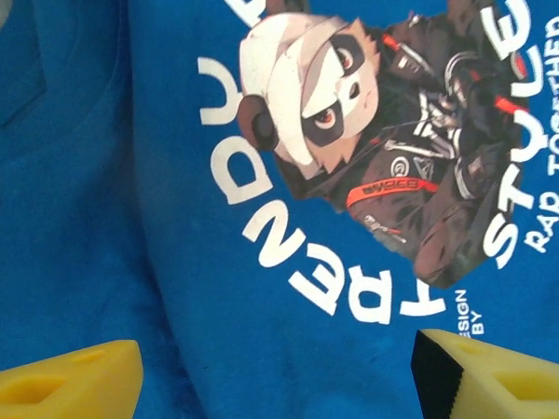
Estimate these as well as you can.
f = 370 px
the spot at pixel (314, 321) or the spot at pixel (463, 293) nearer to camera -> spot at pixel (314, 321)
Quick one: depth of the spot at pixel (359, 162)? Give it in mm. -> 191
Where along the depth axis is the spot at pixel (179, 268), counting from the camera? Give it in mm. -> 158
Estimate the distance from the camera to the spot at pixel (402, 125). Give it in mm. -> 199
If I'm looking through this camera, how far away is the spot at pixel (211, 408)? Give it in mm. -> 162
